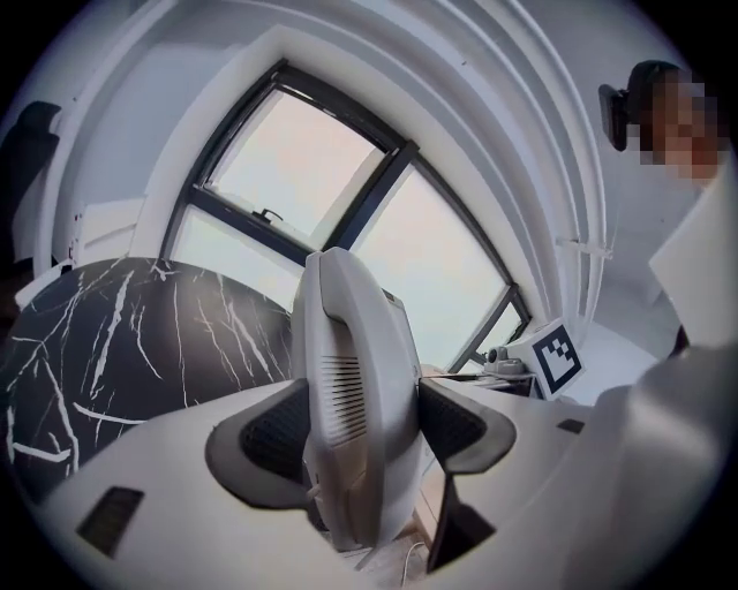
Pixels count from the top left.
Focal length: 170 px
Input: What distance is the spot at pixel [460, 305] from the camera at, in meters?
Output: 1.399 m.
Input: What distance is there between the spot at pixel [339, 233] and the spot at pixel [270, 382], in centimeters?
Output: It's about 77.3 cm.
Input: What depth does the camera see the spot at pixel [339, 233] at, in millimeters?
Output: Estimated at 898 mm.
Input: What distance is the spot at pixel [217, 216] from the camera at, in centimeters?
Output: Close to 69.9 cm.
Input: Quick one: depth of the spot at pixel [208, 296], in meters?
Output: Maybe 0.414 m.
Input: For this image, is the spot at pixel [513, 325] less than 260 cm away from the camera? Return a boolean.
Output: true
